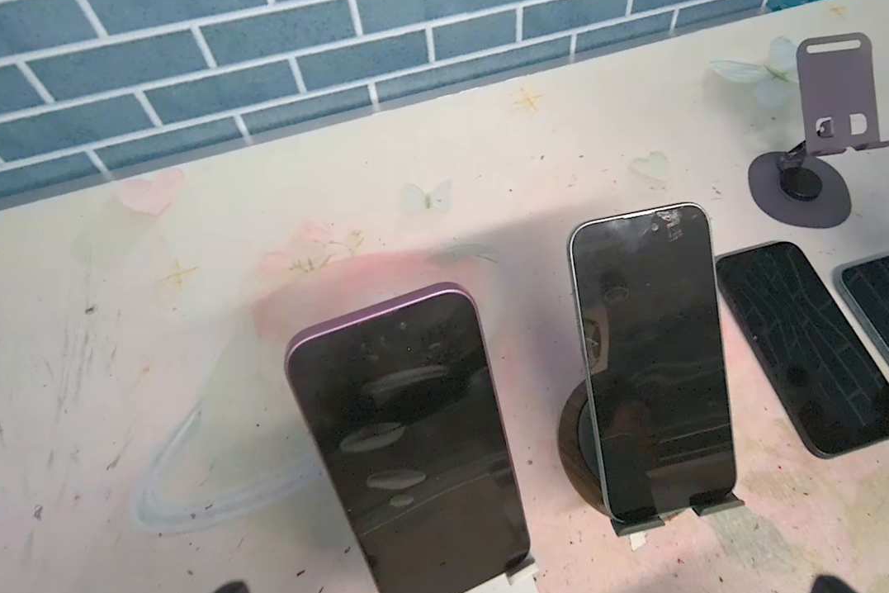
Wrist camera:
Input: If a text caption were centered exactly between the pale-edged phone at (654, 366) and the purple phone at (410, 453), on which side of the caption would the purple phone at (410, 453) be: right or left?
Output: left
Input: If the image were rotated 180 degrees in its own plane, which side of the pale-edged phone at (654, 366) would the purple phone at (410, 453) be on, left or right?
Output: right
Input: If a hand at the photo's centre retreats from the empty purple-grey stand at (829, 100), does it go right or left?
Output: left
